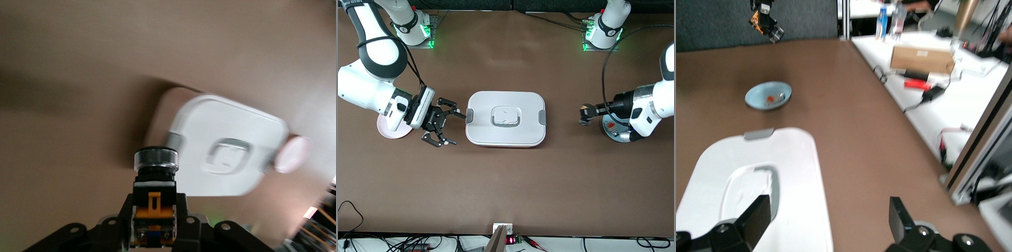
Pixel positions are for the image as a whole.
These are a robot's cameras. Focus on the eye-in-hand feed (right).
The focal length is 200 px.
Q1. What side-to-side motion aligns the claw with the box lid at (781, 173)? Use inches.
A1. About 4.2 inches left, I think.

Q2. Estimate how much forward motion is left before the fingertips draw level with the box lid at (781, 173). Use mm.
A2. The box lid at (781, 173) is 213 millimetres ahead.

